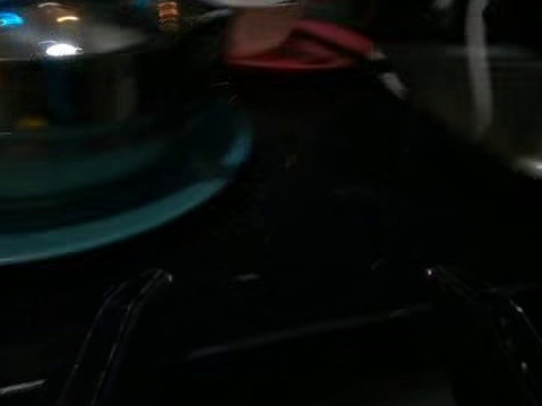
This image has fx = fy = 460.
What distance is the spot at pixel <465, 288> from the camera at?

91 millimeters

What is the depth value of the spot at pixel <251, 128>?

293 millimeters

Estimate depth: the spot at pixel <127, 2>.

244 millimeters

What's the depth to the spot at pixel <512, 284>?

181 millimeters

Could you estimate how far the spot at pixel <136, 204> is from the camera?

187 millimeters

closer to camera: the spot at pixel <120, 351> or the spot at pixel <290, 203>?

The spot at pixel <120, 351>

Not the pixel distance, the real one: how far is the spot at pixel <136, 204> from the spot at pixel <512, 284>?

156 millimeters

